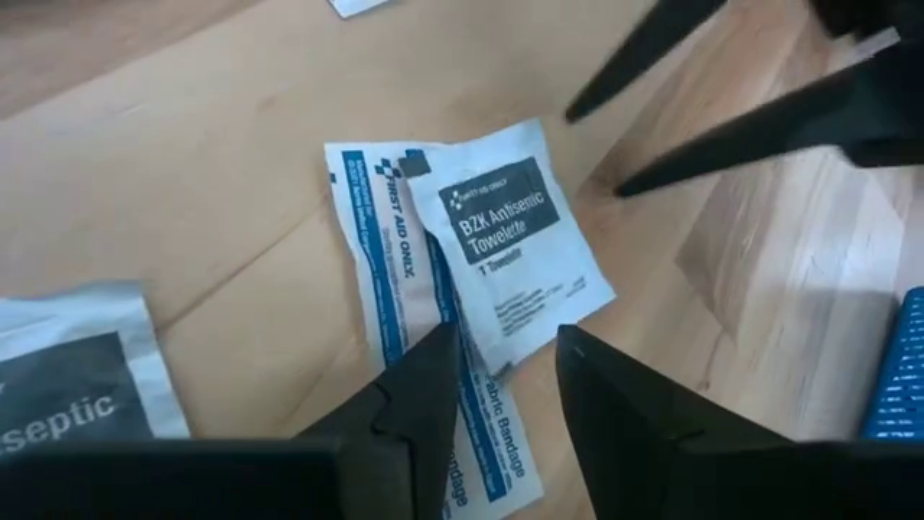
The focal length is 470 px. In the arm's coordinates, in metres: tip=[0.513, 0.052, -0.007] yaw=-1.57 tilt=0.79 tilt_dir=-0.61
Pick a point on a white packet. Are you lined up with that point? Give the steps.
White packet: at (488, 197)
Spot straight below the gripper: (503, 340)
Error right in the image ≈ -0.004 m
Error up in the image ≈ 0.035 m
Image right, in the arm's axes = (cos(yaw), sin(yaw)) = (cos(-1.57), sin(-1.57)) = (0.001, -1.000)
Image up, in the arm's axes = (-sin(yaw), cos(yaw)) = (1.000, 0.001)
Move = error right × image right + error up × image up = -0.004 × (0.001, -1.000) + 0.035 × (1.000, 0.001) = (0.035, 0.004) m
New position = tip + move = (0.513, 0.052) + (0.035, 0.004) = (0.548, 0.056) m
Distance to move = √(0.035² + 0.004²) = 0.035 m
Lined up (within 0.02 m)? 0.035 ≥ 0.02, so no
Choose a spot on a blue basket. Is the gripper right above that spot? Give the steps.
Blue basket: at (897, 406)
Spot straight below the gripper: (503, 340)
Error right in the image ≈ 0.190 m
Error up in the image ≈ -0.018 m
Image right, in the arm's axes = (cos(yaw), sin(yaw)) = (cos(-1.57), sin(-1.57)) = (0.001, -1.000)
Image up, in the arm's axes = (-sin(yaw), cos(yaw)) = (1.000, 0.001)
Move = error right × image right + error up × image up = 0.190 × (0.001, -1.000) + (-0.018) × (1.000, 0.001) = (-0.018, -0.190) m
New position = tip + move = (0.513, 0.052) + (-0.018, -0.190) = (0.495, -0.138) m
Distance to move = √((-0.018)² + (-0.190)²) = 0.191 m
Lined up (within 0.02 m)? 0.191 ≥ 0.02, so no
